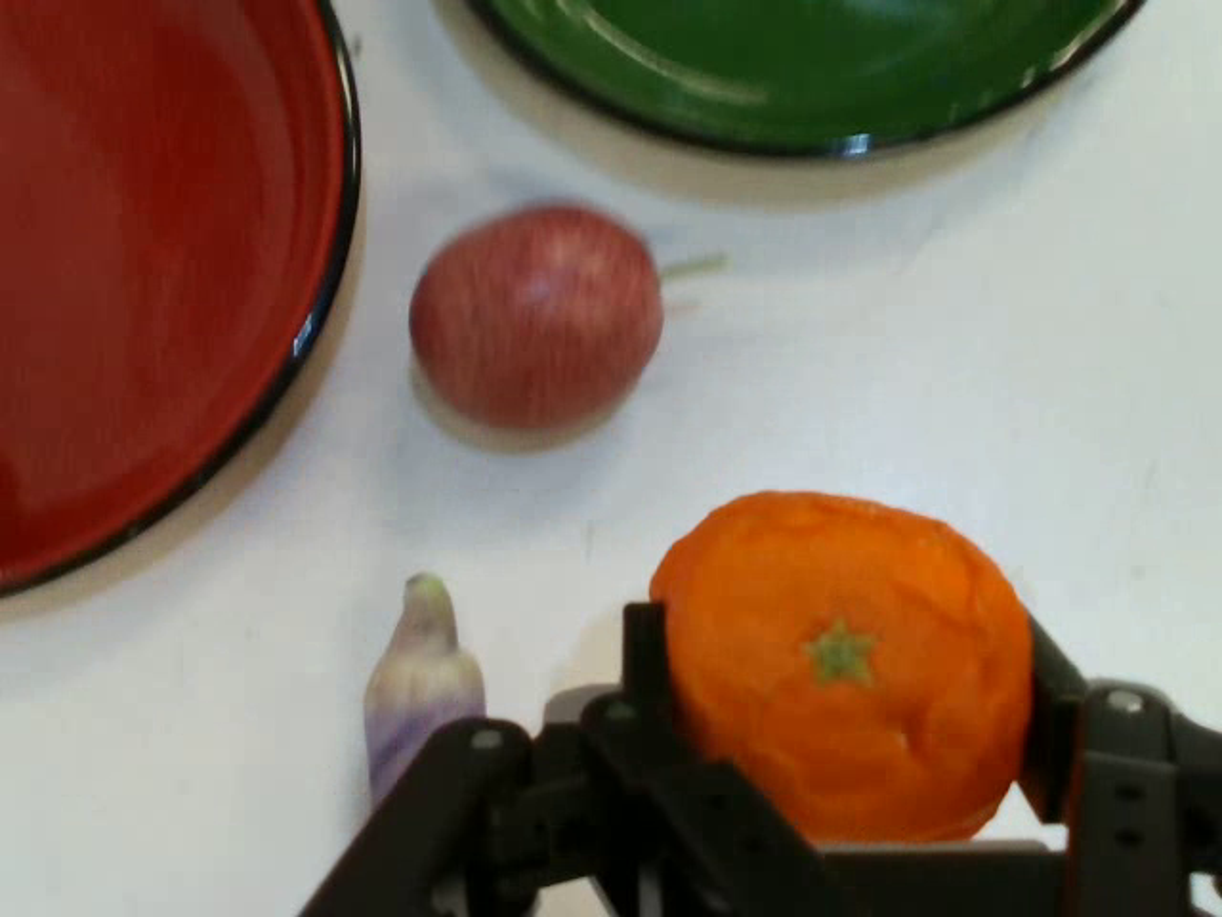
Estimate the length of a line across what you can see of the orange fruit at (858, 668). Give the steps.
Physical size: about 4.6 cm
Endpoints: (673, 668), (1030, 668)
Size in the image = 1030 - 673 = 357 px
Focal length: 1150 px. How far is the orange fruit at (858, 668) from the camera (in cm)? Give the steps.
Distance = focal length * physical size / size in the image = 1150 * 4.6 / 357 = 14.8 cm
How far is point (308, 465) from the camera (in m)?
0.33
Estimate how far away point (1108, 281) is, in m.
0.33
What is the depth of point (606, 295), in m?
0.29
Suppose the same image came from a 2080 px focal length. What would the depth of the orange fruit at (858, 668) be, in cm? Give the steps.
Distance = focal length * physical size / size in the image = 2080 * 4.6 / 357 = 26.8 cm
